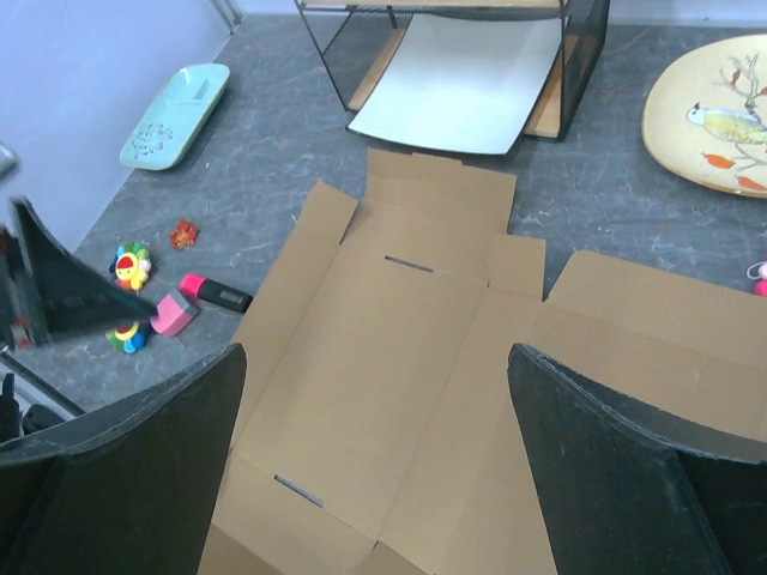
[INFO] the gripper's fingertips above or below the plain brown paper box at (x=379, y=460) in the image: above
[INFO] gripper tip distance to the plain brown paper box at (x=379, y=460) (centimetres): 32
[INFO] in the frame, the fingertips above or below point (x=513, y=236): below
